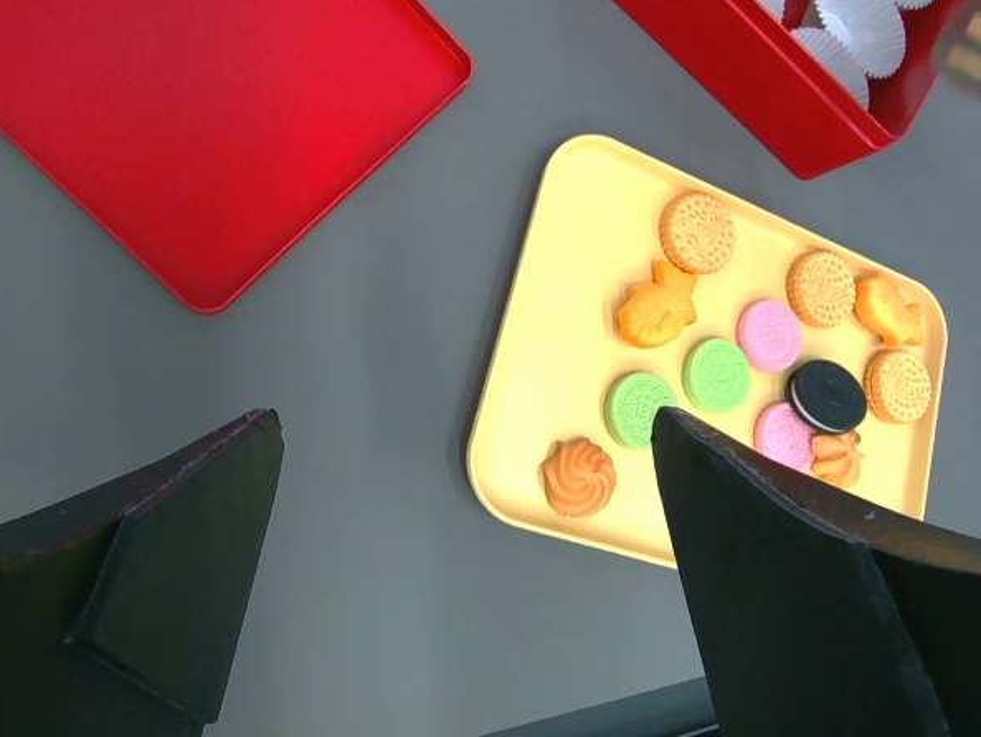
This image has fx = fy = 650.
Fingertips to the black cookie at (824, 394): how far, in centimetres? -> 31.8 cm
By how much, and which way, is the red box at (689, 2) off to the side of the gripper, in centimetres? -> right: 12.3 cm
can u tell if the swirl cookie at (578, 476) is left or right of gripper -> right
Tell me if the yellow tray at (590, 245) is further right than the fingers. Answer yes or no. -> yes
